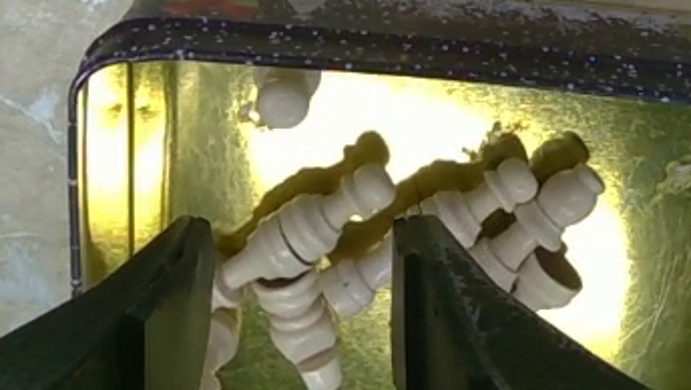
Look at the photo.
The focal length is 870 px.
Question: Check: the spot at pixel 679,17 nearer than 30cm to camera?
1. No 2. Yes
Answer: 2.

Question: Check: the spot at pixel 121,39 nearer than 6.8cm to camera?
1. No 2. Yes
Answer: 1.

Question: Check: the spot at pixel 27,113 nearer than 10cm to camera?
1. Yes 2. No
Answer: 2.

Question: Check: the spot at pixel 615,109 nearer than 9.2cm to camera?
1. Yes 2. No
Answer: 2.

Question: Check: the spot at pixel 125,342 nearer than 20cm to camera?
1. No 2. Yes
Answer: 2.

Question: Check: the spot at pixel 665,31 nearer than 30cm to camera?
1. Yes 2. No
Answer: 1.

